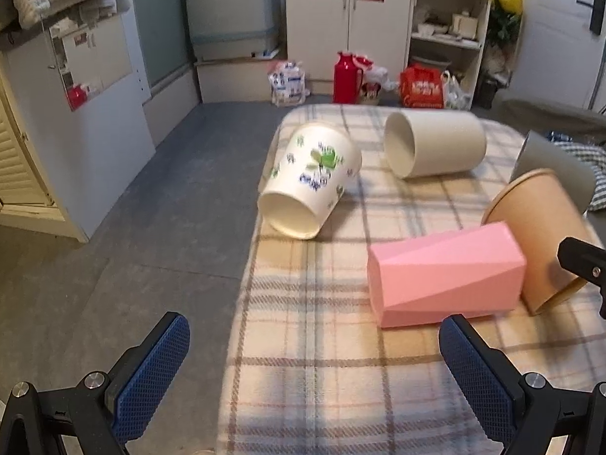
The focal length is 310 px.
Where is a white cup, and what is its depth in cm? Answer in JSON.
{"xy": [320, 159], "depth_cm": 23.3}
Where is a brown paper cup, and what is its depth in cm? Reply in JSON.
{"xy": [535, 206], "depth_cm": 18.2}
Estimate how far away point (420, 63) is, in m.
1.559
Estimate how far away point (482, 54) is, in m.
1.471
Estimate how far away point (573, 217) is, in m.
0.164
